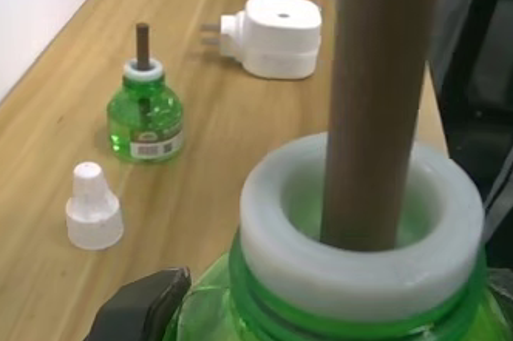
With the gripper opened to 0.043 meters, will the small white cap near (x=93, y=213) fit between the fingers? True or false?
true
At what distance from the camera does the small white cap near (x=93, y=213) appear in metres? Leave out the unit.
0.265
